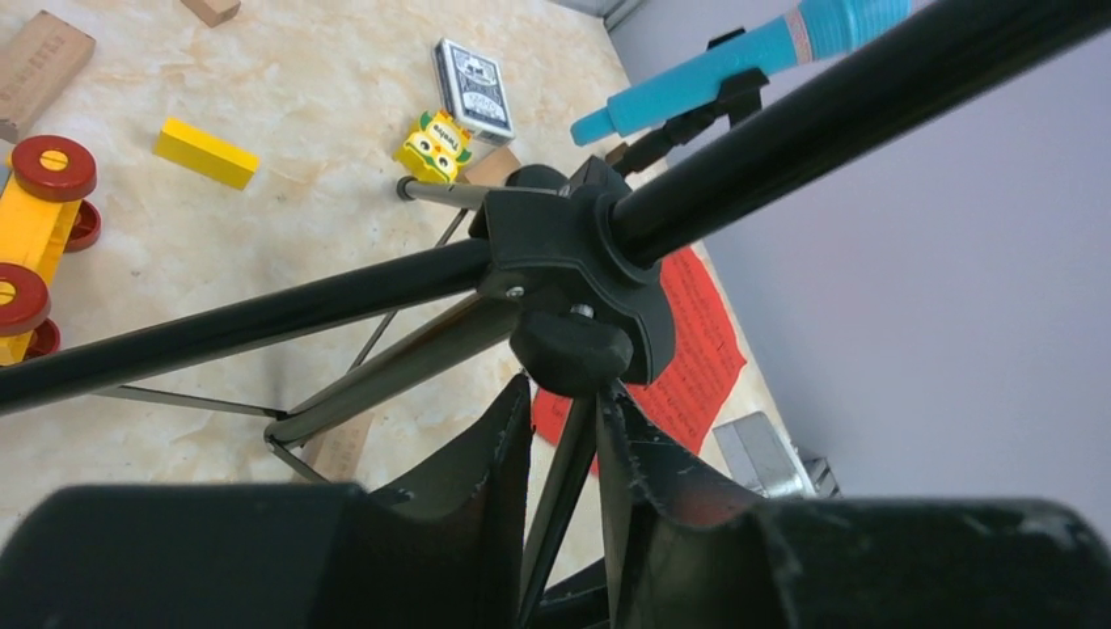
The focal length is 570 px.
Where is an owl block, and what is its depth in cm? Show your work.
Position in the image: (434, 153)
Edge pixels: (410, 130), (460, 167)
Apparent size = √((460 - 410)² + (167 - 130)²) = 62 px
True size ≈ 4.8 cm
Depth = focal length · true size / apparent size = 570 · 4.8 / 62 = 44.1 cm
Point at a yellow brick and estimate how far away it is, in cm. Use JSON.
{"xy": [194, 150], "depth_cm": 32.4}
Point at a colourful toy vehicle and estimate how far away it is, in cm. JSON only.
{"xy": [47, 215], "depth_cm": 24.3}
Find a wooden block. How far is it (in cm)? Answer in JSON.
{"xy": [47, 53], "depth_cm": 29.4}
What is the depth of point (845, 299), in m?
0.743
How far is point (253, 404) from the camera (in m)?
0.317
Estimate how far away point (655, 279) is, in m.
0.146
